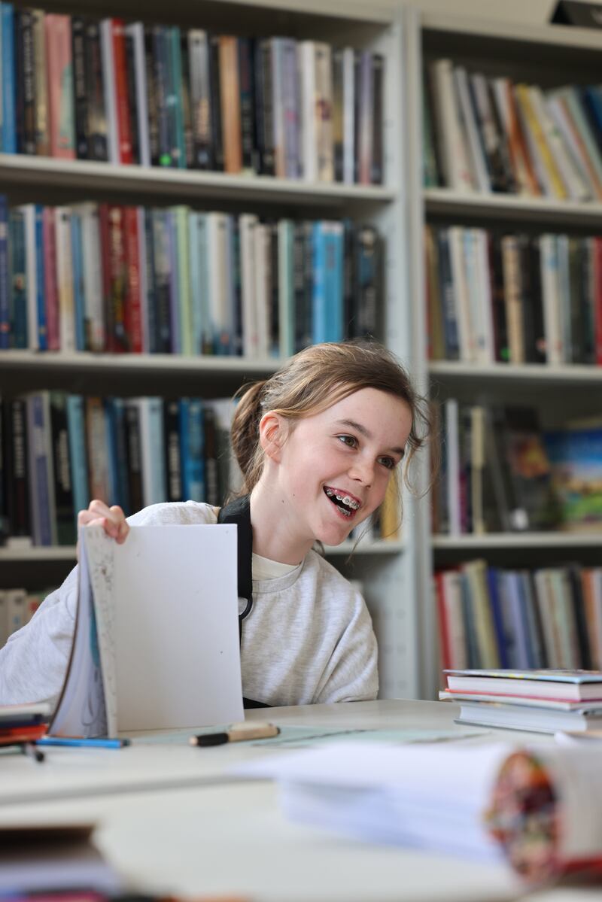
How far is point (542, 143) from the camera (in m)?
2.60
